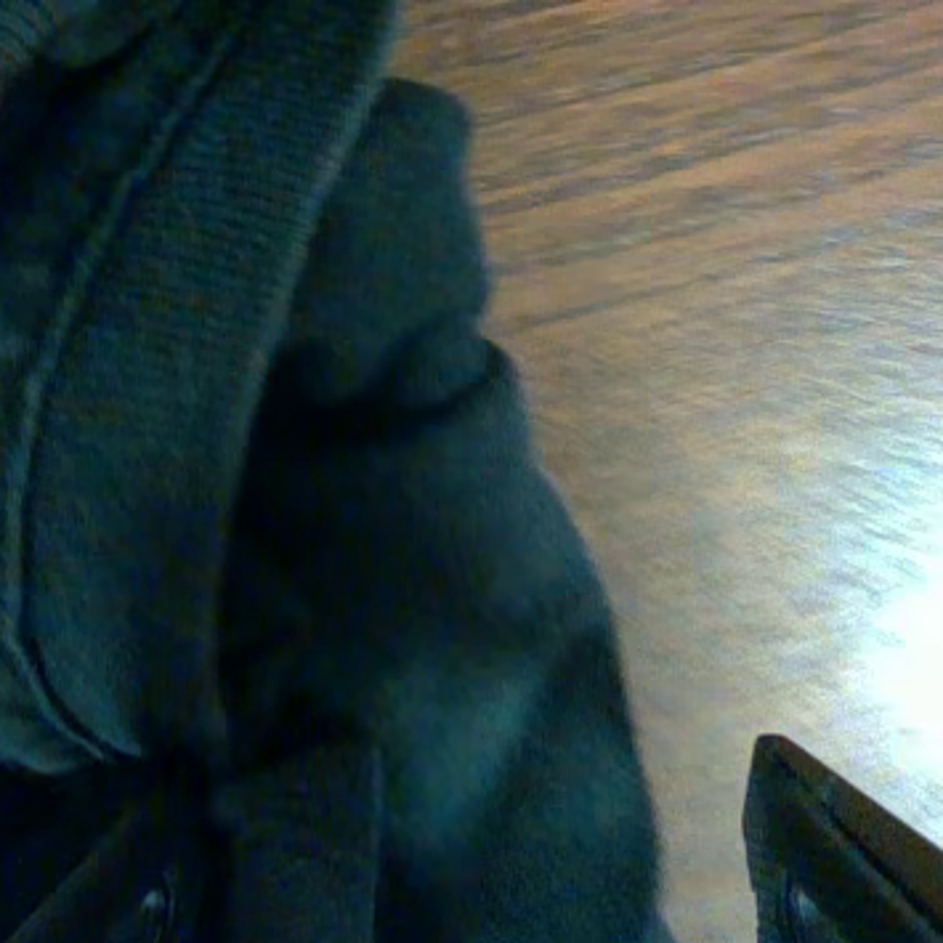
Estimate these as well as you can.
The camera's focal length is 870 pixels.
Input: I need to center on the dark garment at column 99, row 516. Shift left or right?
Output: left
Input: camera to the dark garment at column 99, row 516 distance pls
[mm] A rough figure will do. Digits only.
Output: 85
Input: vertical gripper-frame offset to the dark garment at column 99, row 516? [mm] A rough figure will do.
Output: up 31
